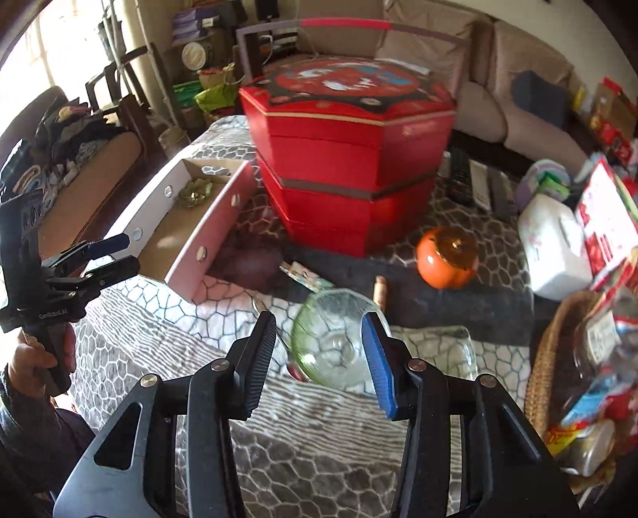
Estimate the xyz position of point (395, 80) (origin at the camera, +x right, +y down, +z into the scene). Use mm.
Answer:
(94, -214, 232)

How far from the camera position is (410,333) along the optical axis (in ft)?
0.955

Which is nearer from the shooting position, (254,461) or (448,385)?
(448,385)

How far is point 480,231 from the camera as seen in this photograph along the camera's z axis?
368mm

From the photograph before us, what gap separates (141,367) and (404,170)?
17.42 inches

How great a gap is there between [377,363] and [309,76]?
308mm

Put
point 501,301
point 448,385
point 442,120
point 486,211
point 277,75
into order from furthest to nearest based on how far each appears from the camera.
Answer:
point 486,211 → point 501,301 → point 277,75 → point 442,120 → point 448,385

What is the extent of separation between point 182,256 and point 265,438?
0.255m

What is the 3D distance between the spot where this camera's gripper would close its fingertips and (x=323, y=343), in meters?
0.178

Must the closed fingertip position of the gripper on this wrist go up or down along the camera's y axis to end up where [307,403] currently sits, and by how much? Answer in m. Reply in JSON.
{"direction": "down", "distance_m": 0.135}

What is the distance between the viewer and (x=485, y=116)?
71.6 centimetres

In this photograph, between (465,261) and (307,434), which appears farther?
(465,261)

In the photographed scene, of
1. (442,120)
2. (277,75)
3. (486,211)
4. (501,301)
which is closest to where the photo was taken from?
(442,120)

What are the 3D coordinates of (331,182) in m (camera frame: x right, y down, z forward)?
(0.015, -0.078, 0.251)

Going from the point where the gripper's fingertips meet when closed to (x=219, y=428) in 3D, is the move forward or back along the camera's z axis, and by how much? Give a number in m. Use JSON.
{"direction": "back", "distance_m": 0.081}

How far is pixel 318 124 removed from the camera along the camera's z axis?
0.639ft

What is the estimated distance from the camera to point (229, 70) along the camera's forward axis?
1016mm

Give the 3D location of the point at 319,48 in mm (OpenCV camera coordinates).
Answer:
(9, -1269, 1095)

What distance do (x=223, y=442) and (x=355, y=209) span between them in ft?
0.851

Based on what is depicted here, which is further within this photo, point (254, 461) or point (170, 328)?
point (170, 328)

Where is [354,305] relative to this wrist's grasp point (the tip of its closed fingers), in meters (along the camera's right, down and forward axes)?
(0.038, 0.014, 0.127)

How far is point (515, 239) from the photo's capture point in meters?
0.345

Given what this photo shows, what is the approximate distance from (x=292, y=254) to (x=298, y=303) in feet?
0.261

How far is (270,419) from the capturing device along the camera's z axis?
242mm

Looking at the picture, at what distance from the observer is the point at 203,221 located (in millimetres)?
323

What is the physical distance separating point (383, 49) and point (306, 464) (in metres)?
1.590

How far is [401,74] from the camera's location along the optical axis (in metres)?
0.251
